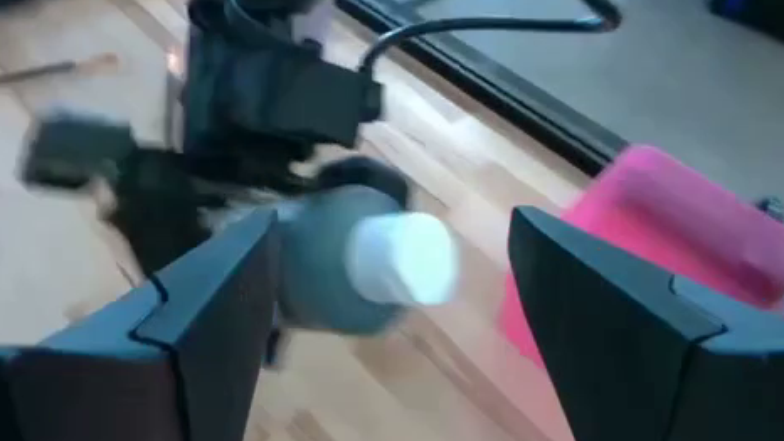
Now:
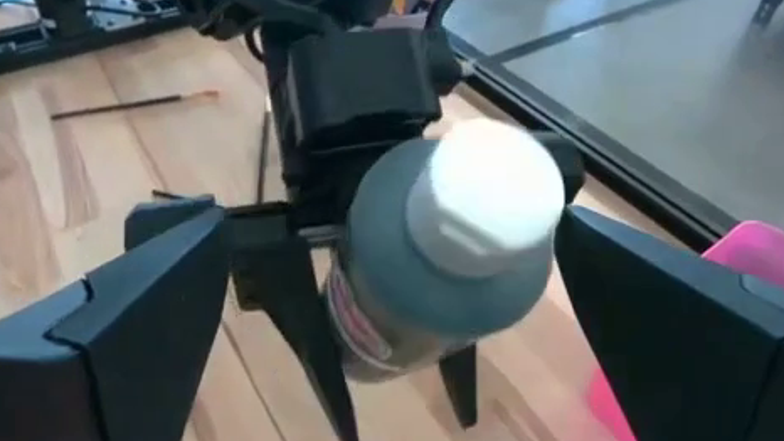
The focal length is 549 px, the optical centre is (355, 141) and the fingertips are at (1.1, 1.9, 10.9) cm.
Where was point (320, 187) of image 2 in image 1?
[225, 152]
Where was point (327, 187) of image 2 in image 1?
[232, 154]
